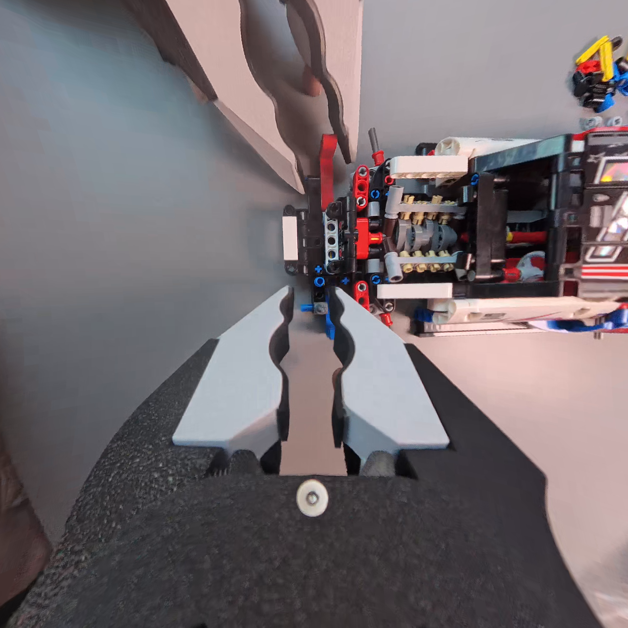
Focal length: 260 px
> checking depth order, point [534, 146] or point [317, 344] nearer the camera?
Point [534, 146].
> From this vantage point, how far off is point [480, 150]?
Around 13.1 cm.
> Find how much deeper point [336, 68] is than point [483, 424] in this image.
Around 5.5 cm.
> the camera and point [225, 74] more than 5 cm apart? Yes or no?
Yes.
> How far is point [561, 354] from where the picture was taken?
Around 19.7 cm.
